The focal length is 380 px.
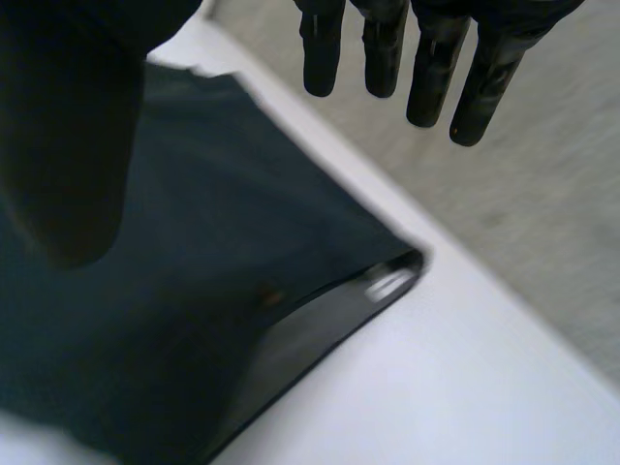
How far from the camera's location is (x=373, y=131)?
0.716 meters

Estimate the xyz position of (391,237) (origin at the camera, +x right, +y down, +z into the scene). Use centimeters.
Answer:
(11.6, 1.1, 51.8)

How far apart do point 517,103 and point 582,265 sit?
261mm

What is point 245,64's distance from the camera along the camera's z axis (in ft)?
2.531

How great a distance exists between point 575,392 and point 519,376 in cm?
10.6

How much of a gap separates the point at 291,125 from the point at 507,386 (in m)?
0.482

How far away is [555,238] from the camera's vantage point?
57.2 centimetres

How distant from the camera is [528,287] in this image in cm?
60.4

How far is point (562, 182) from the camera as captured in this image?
557mm

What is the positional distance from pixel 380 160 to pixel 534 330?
37.7 centimetres

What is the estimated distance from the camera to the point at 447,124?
63.8 centimetres

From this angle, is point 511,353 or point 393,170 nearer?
point 511,353

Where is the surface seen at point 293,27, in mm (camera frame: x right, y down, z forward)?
(-28, -417, 785)

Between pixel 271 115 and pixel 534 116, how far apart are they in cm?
40.1

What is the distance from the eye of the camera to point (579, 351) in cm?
57.5

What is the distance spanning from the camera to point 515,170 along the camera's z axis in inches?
23.20

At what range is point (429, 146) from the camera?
0.660 metres

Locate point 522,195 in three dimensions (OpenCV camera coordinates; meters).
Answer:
(0.336, -0.053, 0.589)

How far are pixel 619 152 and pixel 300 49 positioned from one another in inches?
22.75

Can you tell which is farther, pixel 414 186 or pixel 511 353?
pixel 414 186
